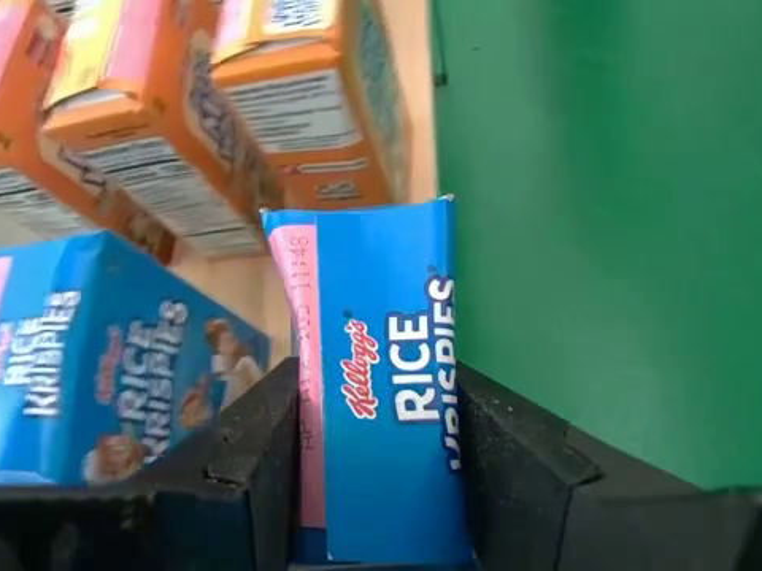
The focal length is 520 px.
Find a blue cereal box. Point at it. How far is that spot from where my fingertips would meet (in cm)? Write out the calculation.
Where the fingertips would meet: at (374, 380), depth ≈ 11.0 cm
Blue cereal box: at (380, 395), depth ≈ 8.3 cm
Forward = object depth - fingertip depth = 8.3 - 11.0 = -2.7 cm
Right of the fingertips ≈ -0.2 cm
Down from the fingertips ≈ -0.2 cm
Distance = √(forward² + right² + down²) = √((-2.7)² + (-0.2)² + (-0.2)²) = 2.7 cm
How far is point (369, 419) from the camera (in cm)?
8.2
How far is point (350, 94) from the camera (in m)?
0.16
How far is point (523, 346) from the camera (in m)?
0.35
